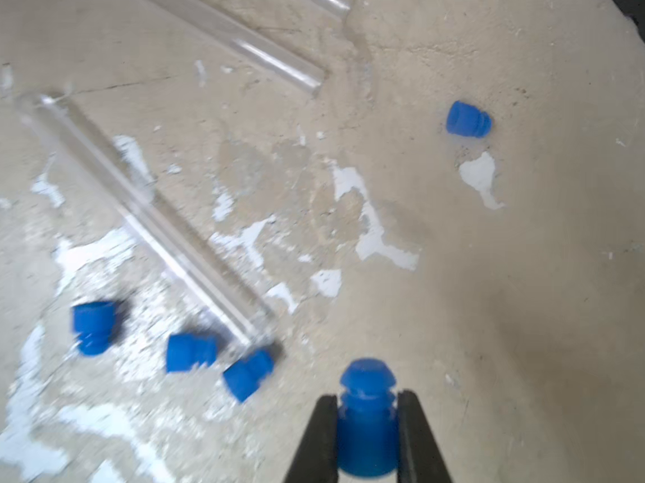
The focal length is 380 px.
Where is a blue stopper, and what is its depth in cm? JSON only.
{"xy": [366, 412], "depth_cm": 8.5}
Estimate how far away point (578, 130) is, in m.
0.218
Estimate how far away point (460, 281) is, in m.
0.200
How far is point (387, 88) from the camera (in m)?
0.205
